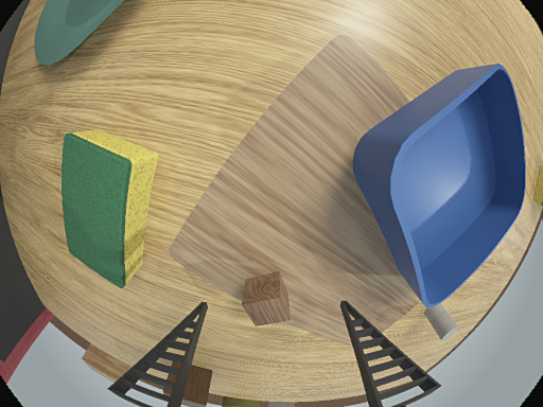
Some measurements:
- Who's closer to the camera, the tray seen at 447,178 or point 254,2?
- Point 254,2 is nearer.
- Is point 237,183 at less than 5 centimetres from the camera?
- no
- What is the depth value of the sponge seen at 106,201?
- I'd estimate 9 centimetres.
